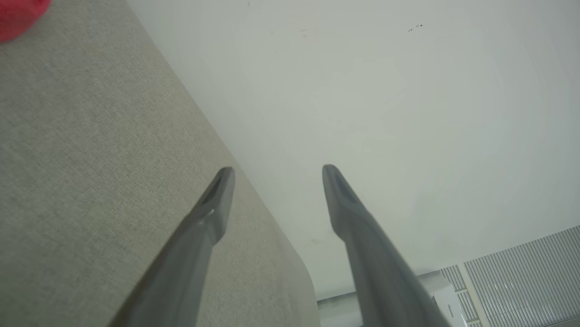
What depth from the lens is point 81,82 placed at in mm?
195

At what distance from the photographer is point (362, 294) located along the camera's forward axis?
61mm

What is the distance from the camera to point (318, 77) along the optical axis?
587 millimetres

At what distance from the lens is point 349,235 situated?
0.074 meters

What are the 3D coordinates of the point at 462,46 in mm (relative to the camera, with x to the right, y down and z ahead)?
(468, -294, 569)

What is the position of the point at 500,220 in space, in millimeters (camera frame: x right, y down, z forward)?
(918, 282, 909)

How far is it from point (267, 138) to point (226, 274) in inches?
17.10

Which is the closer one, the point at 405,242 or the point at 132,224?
the point at 132,224

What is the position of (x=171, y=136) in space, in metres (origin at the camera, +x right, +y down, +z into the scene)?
(-0.156, -0.027, 0.294)

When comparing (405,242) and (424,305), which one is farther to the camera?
(405,242)

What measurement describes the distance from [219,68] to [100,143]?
0.420 meters

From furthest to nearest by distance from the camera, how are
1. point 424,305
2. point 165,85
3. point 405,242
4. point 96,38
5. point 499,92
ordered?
point 405,242 → point 499,92 → point 165,85 → point 96,38 → point 424,305

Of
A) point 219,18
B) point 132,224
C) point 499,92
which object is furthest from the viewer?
point 499,92

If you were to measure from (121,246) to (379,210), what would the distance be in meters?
0.865

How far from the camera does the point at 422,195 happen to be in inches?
33.33

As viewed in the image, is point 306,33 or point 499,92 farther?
point 499,92

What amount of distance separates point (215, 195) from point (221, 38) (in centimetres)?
54.0

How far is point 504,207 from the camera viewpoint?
88.1cm

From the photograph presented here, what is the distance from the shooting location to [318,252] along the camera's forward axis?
0.987m

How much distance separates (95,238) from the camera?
0.160 m

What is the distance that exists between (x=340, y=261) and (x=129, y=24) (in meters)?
1.110

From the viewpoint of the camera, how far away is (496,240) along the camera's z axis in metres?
0.977

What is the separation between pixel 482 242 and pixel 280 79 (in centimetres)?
119.5
